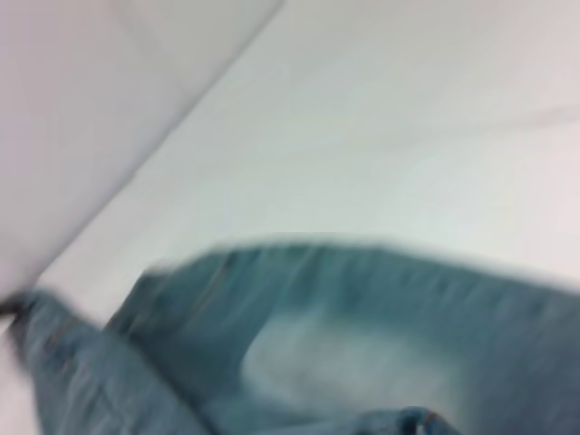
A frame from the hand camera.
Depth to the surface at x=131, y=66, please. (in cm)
93.8 cm.
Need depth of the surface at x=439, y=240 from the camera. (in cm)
38.1 cm.
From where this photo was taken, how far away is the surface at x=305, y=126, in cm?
66.2 cm.
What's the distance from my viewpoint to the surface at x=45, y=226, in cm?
86.2 cm.
